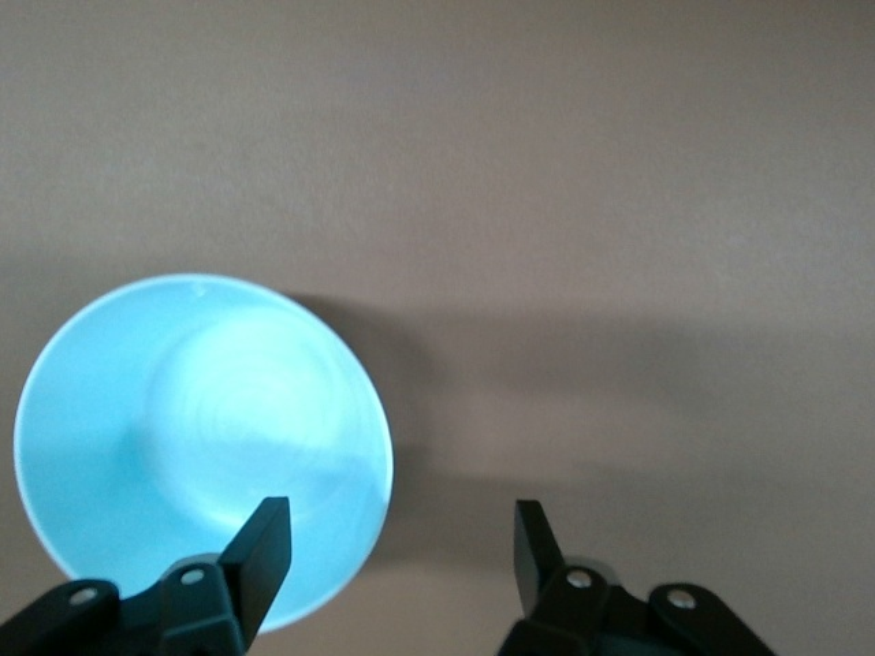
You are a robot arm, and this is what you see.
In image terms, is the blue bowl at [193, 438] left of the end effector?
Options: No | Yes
Yes
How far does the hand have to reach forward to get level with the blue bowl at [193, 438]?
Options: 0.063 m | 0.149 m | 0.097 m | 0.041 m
0.041 m
